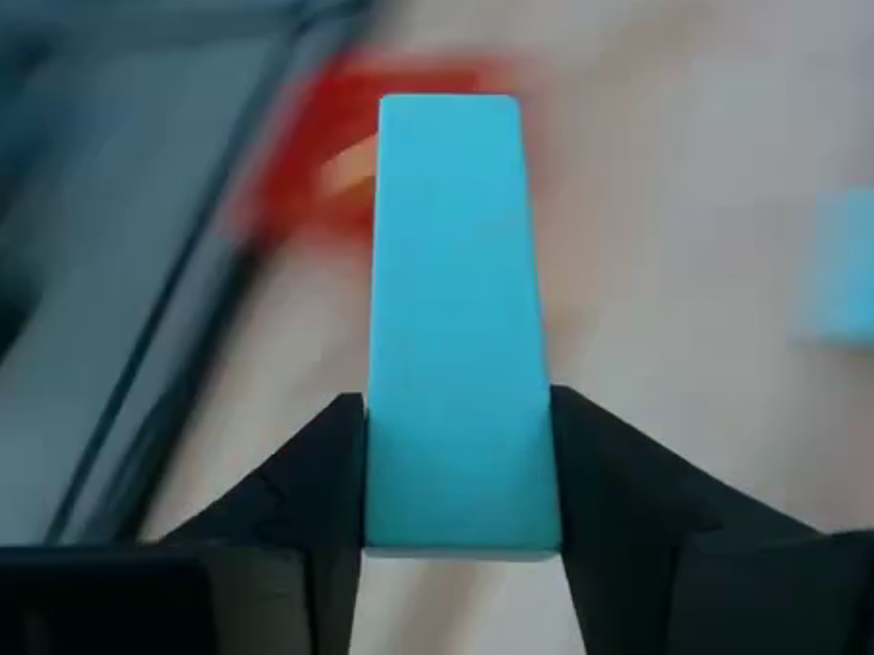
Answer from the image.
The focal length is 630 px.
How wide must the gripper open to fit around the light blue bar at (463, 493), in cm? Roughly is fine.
The real-world width of the light blue bar at (463, 493) is close to 3 cm.
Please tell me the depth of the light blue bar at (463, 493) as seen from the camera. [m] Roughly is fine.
From the lens, the light blue bar at (463, 493) is about 0.09 m away.
